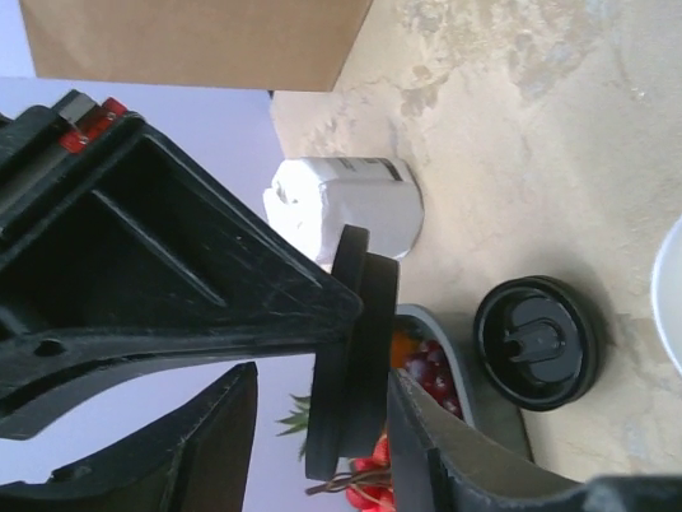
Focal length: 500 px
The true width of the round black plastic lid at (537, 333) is 84mm.
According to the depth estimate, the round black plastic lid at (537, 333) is 336mm from the camera.
